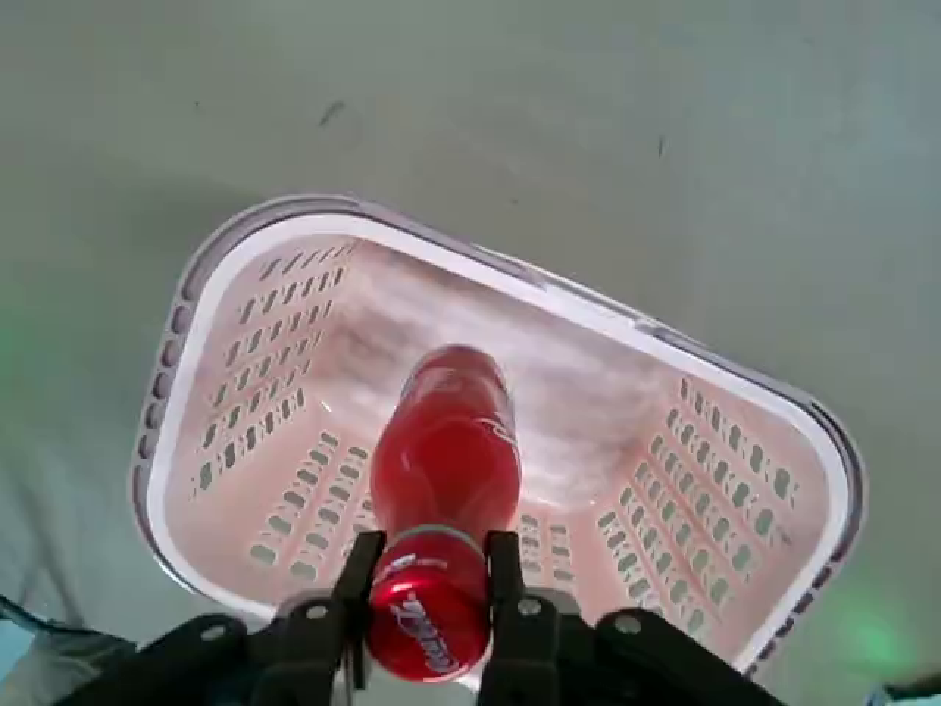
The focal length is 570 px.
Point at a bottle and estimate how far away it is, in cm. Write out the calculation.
Position in the image: (447, 456)
Endpoints: (373, 513), (513, 514)
Size in pixels = √((513 − 373)² + (514 − 513)²) = 140 px
Real size ≈ 4.2 cm
Depth = focal length × real size ÷ size in pixels = 570 × 4.2 ÷ 140 = 17.1 cm
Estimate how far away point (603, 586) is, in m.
0.34
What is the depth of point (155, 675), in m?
0.09
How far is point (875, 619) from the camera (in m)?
0.47
